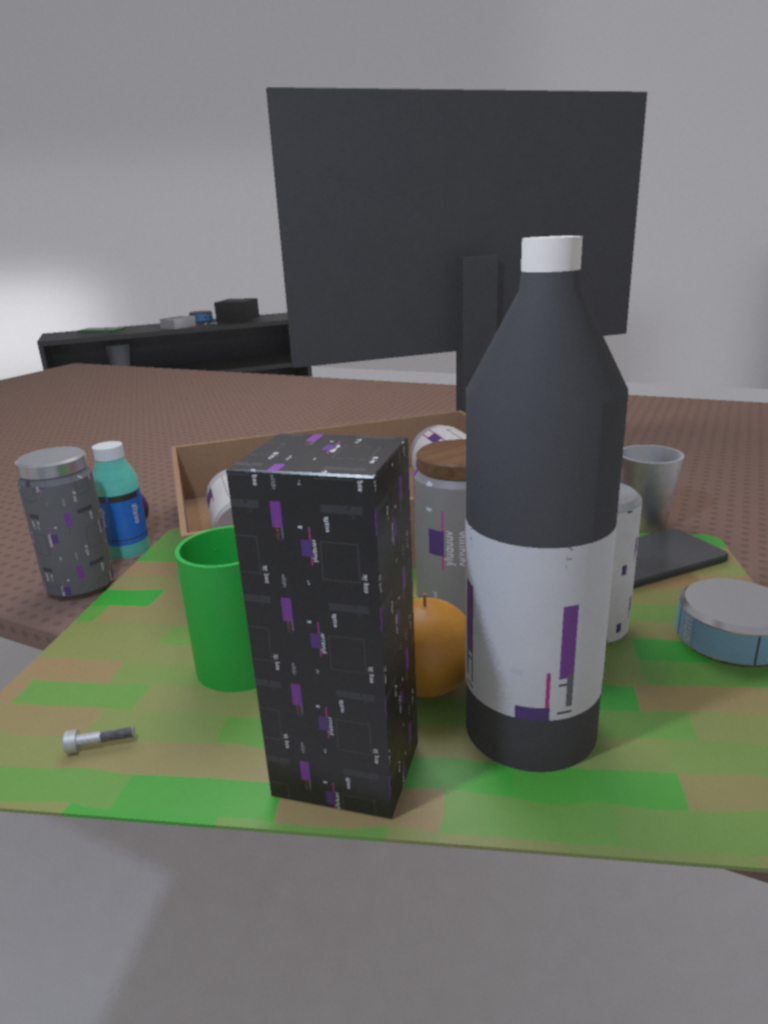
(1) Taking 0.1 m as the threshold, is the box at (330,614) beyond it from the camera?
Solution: Yep.
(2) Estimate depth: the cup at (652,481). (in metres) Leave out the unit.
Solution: 0.719
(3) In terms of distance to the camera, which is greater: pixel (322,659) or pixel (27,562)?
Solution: pixel (27,562)
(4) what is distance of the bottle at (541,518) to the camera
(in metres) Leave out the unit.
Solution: 0.366
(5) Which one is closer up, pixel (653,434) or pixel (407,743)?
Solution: pixel (407,743)
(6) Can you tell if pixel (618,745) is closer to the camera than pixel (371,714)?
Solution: Nope.
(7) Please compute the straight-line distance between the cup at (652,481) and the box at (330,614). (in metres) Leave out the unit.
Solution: 0.483
